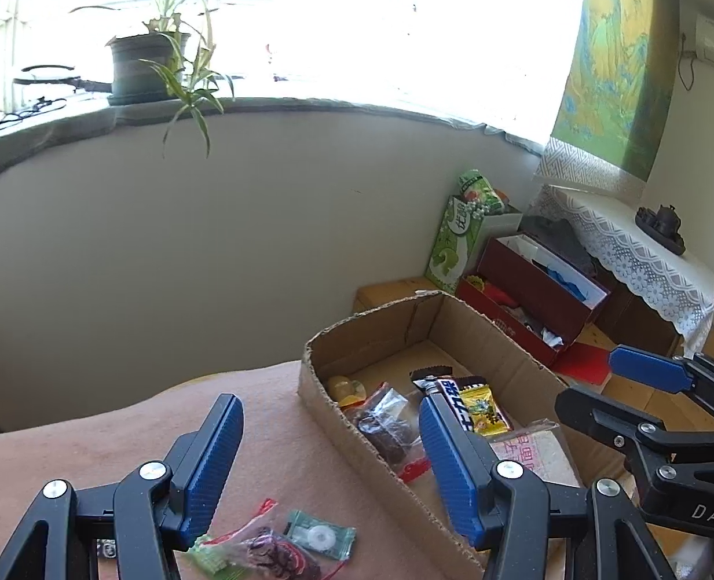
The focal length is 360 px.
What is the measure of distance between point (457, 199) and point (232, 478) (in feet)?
2.58

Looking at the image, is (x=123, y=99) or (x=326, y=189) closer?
(x=123, y=99)

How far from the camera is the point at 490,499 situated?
0.07 meters

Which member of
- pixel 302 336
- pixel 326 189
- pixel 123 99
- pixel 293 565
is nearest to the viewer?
pixel 293 565

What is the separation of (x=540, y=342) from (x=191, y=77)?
2.563 feet

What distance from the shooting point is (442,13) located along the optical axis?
1266mm

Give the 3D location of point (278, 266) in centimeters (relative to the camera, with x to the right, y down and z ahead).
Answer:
(-15.7, -4.8, 70.7)

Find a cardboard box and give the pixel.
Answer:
(373, 329)

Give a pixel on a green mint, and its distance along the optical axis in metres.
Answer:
(321, 535), 0.190 metres

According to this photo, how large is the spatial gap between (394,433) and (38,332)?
65.8 centimetres

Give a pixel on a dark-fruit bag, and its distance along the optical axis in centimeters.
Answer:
[281,555], 15.1 centimeters

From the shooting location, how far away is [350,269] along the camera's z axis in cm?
82.2

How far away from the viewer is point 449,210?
0.86 metres

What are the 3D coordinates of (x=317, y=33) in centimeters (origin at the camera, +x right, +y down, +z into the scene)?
(-13.0, -98.8, 110.6)

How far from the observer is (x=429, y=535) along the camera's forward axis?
16.9cm

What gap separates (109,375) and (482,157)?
40.07 inches

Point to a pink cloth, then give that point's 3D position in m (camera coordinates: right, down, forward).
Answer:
[49, 456], at (-0.238, 0.128, 0.176)

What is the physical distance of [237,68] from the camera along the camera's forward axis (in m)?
1.04

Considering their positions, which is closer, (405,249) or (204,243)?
(204,243)

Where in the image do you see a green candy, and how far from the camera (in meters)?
(217,558), 0.163 meters

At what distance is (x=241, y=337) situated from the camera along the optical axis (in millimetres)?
756

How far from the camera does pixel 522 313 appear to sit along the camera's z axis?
0.78 m
